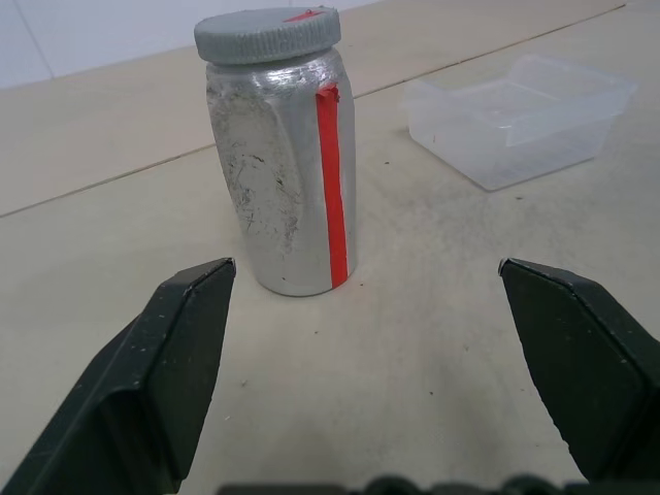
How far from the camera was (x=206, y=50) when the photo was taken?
13.0 centimetres

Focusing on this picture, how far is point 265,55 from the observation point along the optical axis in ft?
0.419

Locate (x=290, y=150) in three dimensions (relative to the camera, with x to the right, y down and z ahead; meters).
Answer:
(-0.015, -0.033, 0.144)

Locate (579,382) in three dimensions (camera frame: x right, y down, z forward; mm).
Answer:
(45, 25, 74)

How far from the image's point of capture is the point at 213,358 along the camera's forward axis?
85mm

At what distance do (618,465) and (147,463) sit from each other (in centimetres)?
7.5

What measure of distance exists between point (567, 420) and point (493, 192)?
0.558ft

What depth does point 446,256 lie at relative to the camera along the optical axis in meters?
0.191

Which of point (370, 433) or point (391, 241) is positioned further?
point (391, 241)

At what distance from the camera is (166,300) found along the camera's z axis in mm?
72

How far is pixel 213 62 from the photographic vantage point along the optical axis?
13.3cm

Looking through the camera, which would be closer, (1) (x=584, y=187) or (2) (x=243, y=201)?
(2) (x=243, y=201)

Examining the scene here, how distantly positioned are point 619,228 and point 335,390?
0.516 feet

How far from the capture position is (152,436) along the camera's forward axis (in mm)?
62

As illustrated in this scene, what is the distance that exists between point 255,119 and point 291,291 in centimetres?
7.4

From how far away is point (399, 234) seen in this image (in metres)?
0.206

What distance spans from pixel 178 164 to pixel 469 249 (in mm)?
200

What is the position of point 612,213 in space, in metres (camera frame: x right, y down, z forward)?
(0.140, -0.015, 0.204)

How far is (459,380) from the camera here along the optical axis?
0.141m

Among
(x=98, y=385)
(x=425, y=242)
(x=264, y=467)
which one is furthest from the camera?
(x=425, y=242)

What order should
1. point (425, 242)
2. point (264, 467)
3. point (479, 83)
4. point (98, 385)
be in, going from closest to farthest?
point (98, 385), point (264, 467), point (425, 242), point (479, 83)

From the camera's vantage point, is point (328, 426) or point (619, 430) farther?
point (328, 426)

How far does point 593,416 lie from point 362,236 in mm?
145
